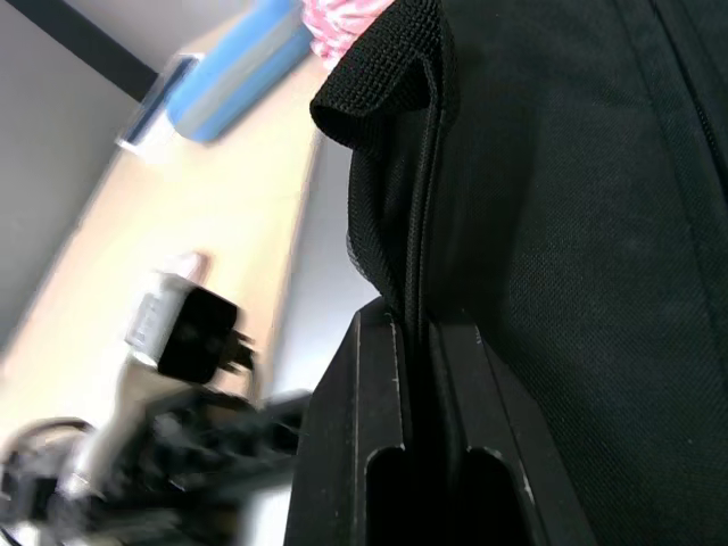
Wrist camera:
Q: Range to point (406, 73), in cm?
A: Maybe 8.6 cm.
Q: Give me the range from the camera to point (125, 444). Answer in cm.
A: Somewhere near 16.6 cm.
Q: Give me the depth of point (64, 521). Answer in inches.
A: 5.7 in, roughly.
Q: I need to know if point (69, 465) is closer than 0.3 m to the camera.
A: Yes
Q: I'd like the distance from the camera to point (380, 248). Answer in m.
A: 0.092 m.
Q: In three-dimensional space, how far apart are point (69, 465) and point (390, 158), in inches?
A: roughly 6.3 in
